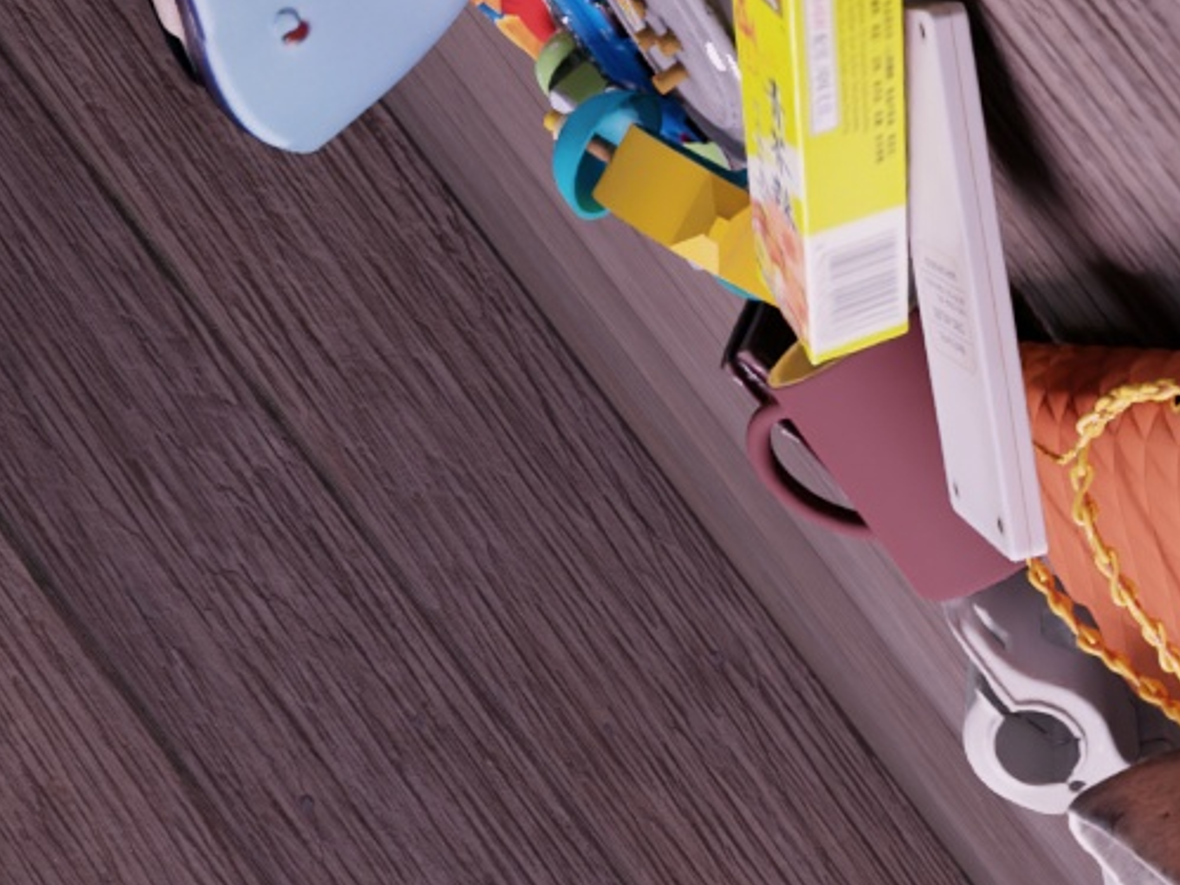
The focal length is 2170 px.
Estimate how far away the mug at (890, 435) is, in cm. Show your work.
Opposite edges: (743, 307), (1022, 569)
Actual size ≈ 11.9 cm
Apparent size = sqrt((1022 - 743)^2 + (569 - 307)^2) = 383 px
Distance from the camera = focal length * actual size / apparent size = 2170 * 11.9 / 383 = 67.4 cm
